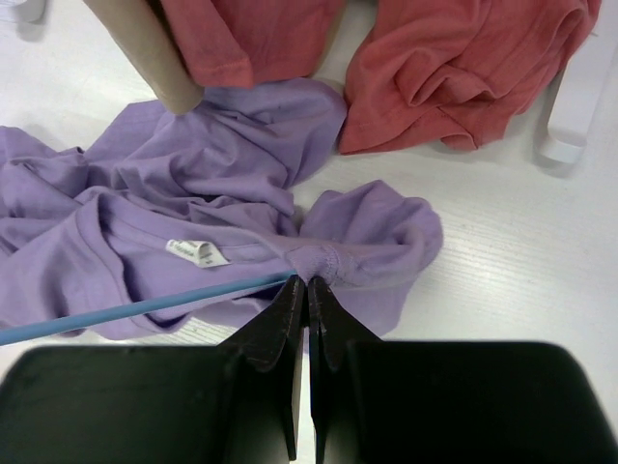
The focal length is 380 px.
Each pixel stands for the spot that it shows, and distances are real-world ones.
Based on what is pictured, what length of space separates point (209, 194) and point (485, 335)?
0.801ft

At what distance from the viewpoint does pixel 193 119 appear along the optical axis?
29.6 centimetres

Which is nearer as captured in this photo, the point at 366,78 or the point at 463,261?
the point at 366,78

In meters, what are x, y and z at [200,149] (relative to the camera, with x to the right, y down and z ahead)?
(-0.081, -0.063, 0.294)

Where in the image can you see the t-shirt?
(319,258)

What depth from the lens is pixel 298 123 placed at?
0.971 ft

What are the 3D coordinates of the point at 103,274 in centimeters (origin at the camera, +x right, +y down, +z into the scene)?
(-14.6, 3.2, 27.4)

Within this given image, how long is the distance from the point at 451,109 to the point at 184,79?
7.59 inches

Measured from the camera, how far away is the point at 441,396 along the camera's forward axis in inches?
1.20

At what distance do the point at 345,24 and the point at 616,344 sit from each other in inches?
13.17

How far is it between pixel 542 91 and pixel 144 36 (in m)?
0.290

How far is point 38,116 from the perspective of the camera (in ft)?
1.205

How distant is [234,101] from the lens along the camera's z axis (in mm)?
307

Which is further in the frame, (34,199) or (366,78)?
(34,199)

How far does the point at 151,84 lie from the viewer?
25.8 cm

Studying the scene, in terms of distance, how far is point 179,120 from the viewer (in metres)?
0.297

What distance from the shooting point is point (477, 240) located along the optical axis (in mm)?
305

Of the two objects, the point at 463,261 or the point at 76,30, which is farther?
the point at 76,30
